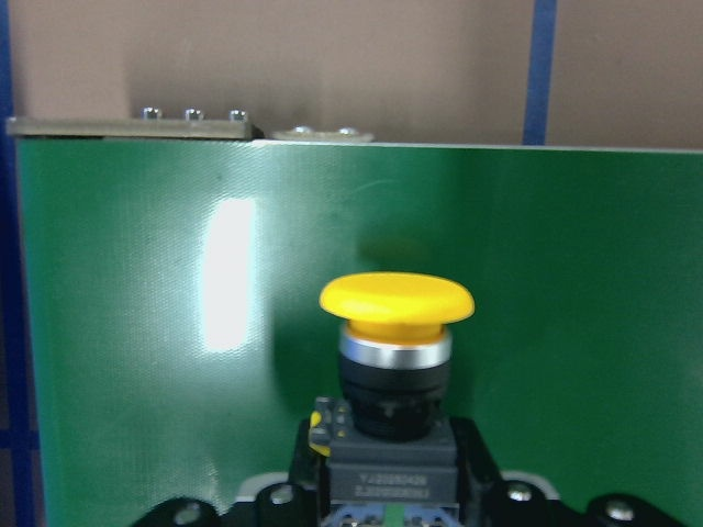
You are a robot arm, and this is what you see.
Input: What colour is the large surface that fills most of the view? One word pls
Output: Green
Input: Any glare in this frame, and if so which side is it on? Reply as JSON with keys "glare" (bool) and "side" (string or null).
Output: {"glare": true, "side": "left"}
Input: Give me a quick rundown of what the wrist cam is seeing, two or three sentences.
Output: A push button with a yellow mushroom-style cap, a silver collar and a dark body is at the bottom centre, apparently held by the black gripper. Behind it is a shiny green surface with a bright glare patch on the left. Along the top there's a brownish area with blue tape lines, plus metal plates with screws at the green surface's edge.
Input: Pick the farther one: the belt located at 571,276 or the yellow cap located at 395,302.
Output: belt
